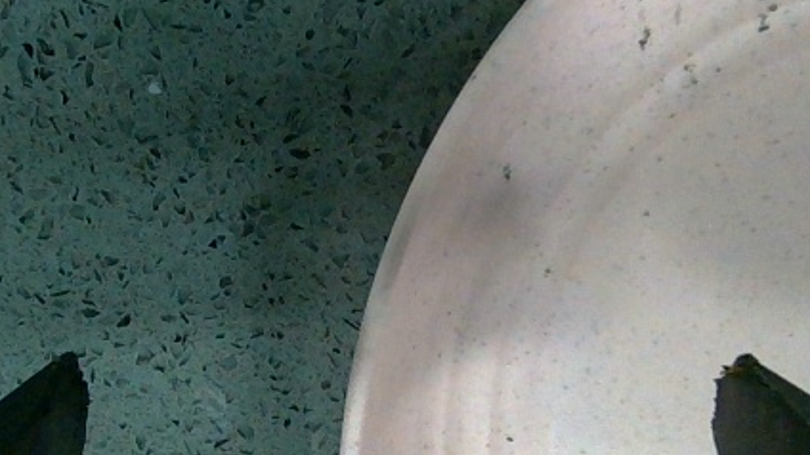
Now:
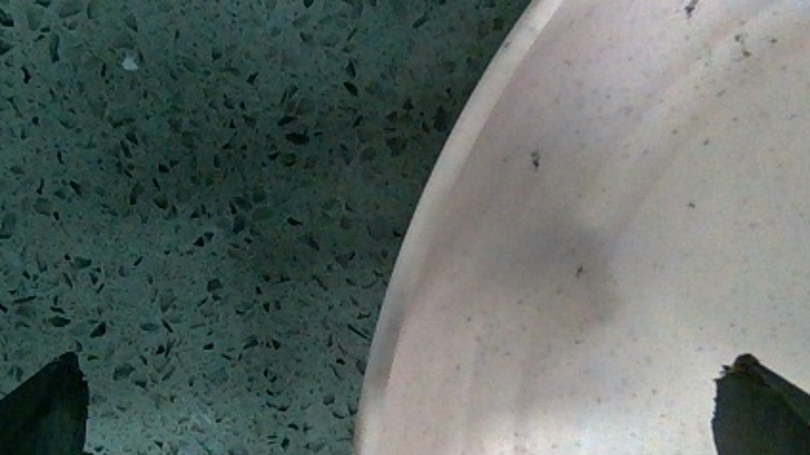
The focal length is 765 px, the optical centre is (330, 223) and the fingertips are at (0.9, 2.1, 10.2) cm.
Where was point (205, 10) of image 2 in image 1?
[220, 42]
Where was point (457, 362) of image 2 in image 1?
[438, 350]
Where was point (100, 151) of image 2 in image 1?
[127, 164]
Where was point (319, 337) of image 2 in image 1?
[318, 328]
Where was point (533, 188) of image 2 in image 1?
[505, 198]
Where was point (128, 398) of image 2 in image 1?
[149, 381]
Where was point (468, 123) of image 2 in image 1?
[445, 142]
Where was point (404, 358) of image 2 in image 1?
[390, 347]
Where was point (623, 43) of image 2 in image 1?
[583, 72]
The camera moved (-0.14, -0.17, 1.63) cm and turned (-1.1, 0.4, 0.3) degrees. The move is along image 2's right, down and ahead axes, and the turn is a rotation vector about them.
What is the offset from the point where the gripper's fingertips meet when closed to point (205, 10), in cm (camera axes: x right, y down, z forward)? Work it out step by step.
Match in image 1: (220, 42)
Lens distortion: small
With the camera's turn undone = (220, 42) rotated by (1.1, -0.4, -0.3) degrees = (213, 27)
Shift in y = 27 - 10 = 17 px
Pixels from centre = 27 - 223 = -196 px
Depth = (focal length × move down - pixels from centre × move ahead) / shift = (765 × (-0.17) - (-196) × 1.63) / 17 = (-130.05 - (-319.48)) / 17 = 189.43 / 17 = 11.1 cm
Right of the camera = (x - centre x) × depth / focal length = (205 - 330) × 11.1 / 765 = -1.8 cm
Down from the camera = (y - centre y) × depth / focal length = (10 - 223) × 11.1 / 765 = -3.1 cm
Offset = (right, down, depth) - fingertips = (-1.8, -3.1, 11.1) - (0.9, 2.1, 10.2) = (-2.7, -5.2, 0.9) cm
Between the fingers? no
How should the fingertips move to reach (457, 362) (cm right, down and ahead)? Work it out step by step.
Match in image 1: (438, 350)
Lens distortion: small
With the camera's turn undone = (438, 350) rotated by (1.1, -0.4, -0.3) degrees = (433, 334)
Shift in y = 334 - 362 = -28 px
Pixels from centre = 334 - 223 = 111 px
Depth = (focal length × move down - pixels from centre × move ahead) / shift = (765 × (-0.17) - 111 × 1.63) / (-28) = (-130.05 - 180.93) / (-28) = -310.98 / (-28) = 11.1 cm
Right of the camera = (x - centre x) × depth / focal length = (457 - 330) × 11.1 / 765 = 1.8 cm
Down from the camera = (y - centre y) × depth / focal length = (362 - 223) × 11.1 / 765 = 2.0 cm
Offset = (right, down, depth) - fingertips = (1.8, 2.0, 11.1) - (0.9, 2.1, 10.2) = (0.9, -0.1, 0.9) cm
Between the fingers? maybe
